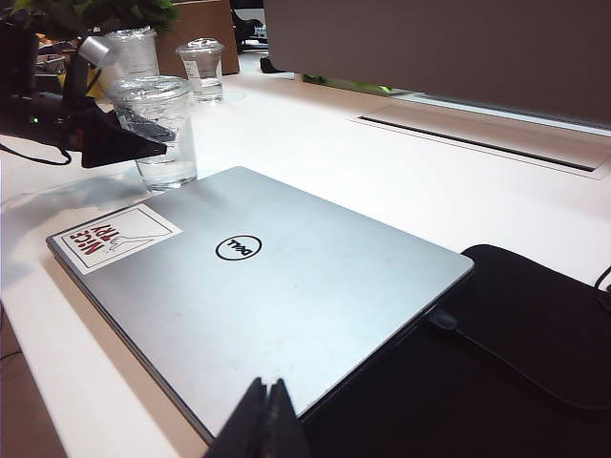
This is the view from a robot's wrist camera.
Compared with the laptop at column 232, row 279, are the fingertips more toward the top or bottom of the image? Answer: Bottom.
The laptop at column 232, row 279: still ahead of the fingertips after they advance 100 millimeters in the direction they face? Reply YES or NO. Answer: YES.
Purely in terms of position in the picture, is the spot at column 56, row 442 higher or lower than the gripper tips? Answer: Lower.
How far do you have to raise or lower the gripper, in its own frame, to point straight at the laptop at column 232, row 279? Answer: Down: 130 millimeters.
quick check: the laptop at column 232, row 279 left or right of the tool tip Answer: Left.
